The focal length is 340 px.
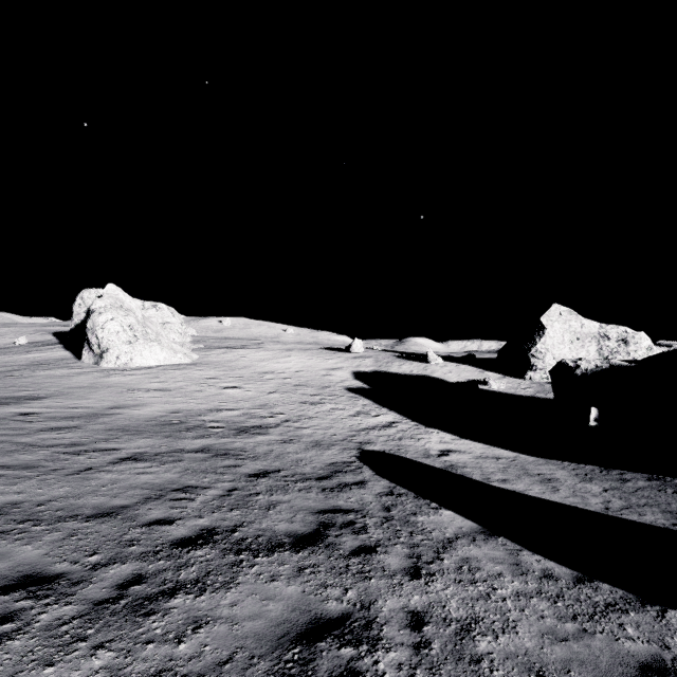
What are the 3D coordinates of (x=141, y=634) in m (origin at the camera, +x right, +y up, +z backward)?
(-2.33, -3.50, -4.00)

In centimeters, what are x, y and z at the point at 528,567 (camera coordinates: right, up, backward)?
(371, -448, -662)

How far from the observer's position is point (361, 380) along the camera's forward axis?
1224 inches

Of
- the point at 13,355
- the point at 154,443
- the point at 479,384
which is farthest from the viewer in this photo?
the point at 13,355

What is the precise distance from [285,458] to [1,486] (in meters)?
7.47

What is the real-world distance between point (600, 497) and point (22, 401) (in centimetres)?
2473

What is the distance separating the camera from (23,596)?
442cm

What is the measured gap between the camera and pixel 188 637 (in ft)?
13.2

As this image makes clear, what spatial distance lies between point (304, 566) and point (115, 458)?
778 cm

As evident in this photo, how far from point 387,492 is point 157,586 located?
6732 mm

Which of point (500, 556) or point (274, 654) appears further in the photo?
point (500, 556)

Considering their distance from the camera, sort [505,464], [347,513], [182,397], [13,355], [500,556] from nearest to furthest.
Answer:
[500,556]
[347,513]
[505,464]
[182,397]
[13,355]

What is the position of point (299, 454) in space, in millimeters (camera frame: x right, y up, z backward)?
(-1492, -4475, -13078)

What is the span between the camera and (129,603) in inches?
177

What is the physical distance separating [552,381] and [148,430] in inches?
774

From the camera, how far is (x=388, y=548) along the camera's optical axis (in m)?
6.80

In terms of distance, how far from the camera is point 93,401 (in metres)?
17.6

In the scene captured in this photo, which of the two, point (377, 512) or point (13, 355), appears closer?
point (377, 512)

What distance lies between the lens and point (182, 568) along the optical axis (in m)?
5.40

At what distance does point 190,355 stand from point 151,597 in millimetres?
30994

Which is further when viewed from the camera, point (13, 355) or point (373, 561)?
point (13, 355)

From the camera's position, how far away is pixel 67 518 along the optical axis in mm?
6562

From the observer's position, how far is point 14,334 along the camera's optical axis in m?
51.8
